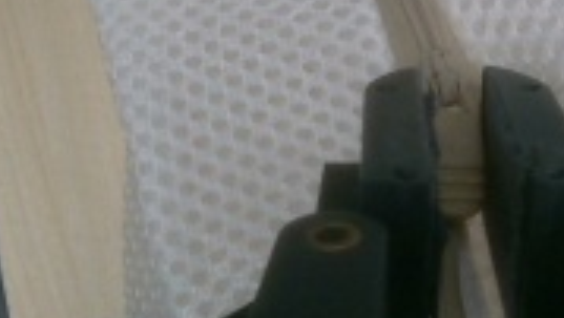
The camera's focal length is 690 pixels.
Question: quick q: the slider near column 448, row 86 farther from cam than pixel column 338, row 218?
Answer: yep

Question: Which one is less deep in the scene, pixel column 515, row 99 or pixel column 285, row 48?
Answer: pixel column 515, row 99

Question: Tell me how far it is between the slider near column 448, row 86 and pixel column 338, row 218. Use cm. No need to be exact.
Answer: approximately 4 cm

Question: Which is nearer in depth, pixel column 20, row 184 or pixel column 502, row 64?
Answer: pixel column 502, row 64

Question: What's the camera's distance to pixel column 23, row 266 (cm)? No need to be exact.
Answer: approximately 17 cm

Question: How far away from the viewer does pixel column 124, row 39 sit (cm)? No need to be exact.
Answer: approximately 15 cm

